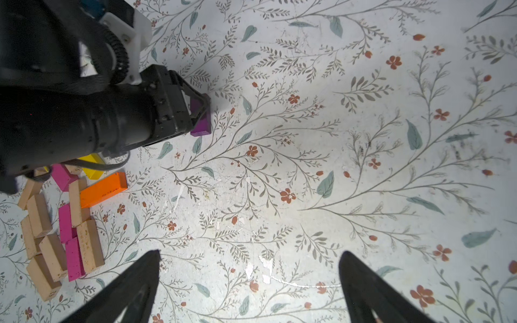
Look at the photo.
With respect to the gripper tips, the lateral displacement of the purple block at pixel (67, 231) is 32.0 centimetres left.
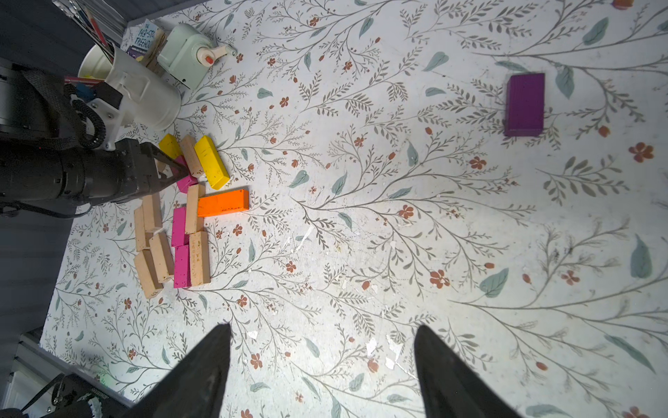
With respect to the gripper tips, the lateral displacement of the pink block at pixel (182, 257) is 22.6 centimetres left.
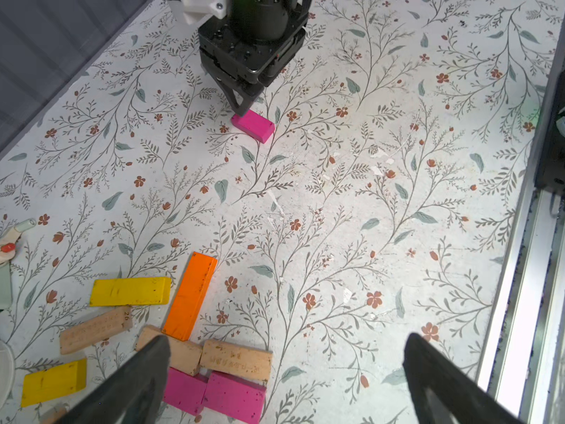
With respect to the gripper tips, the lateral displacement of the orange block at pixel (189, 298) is 10.9 centimetres left.
